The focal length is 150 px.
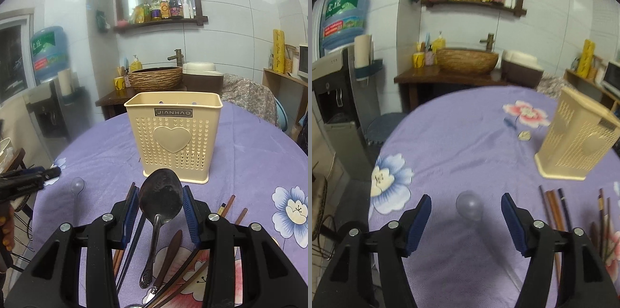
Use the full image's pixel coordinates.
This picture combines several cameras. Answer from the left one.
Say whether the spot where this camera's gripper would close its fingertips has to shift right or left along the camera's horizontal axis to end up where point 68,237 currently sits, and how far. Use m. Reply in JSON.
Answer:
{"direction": "left", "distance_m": 0.052}

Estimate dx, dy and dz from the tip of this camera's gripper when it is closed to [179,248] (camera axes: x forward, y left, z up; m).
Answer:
(0.045, -0.028, -0.100)

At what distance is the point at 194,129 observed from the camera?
19.9 centimetres

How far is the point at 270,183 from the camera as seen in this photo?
0.23m

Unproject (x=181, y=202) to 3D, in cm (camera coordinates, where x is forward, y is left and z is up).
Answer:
(11.4, -2.2, -3.9)

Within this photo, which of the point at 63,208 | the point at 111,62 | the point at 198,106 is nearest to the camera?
the point at 198,106

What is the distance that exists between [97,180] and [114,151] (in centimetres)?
10.2

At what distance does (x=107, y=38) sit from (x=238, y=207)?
4.308ft

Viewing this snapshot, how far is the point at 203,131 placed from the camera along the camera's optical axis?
0.641 feet

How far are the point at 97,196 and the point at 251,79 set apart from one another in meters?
1.34

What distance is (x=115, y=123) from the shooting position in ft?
1.71

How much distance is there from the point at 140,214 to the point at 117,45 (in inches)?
53.23

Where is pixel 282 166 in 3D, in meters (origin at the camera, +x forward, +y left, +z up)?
(0.251, -0.312, -0.031)

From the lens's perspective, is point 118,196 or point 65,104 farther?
point 65,104

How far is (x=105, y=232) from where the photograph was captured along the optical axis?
66 millimetres

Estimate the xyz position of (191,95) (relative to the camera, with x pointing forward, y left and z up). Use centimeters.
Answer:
(23.0, -6.4, 10.1)

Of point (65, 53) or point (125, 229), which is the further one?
point (65, 53)

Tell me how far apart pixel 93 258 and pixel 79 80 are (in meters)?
1.15

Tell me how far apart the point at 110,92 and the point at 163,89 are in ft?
1.59

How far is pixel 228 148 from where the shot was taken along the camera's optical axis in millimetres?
332

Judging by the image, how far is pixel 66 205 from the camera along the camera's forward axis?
250 millimetres

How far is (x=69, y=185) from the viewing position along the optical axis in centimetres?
29.4

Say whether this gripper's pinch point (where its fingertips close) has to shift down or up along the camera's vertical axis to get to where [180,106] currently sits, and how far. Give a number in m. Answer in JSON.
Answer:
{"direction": "up", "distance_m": 0.097}

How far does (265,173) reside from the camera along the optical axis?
25.0 centimetres

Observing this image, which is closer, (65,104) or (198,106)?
(198,106)

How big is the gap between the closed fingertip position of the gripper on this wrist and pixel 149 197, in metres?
0.03

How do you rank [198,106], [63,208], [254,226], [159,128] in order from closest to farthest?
1. [254,226]
2. [198,106]
3. [159,128]
4. [63,208]
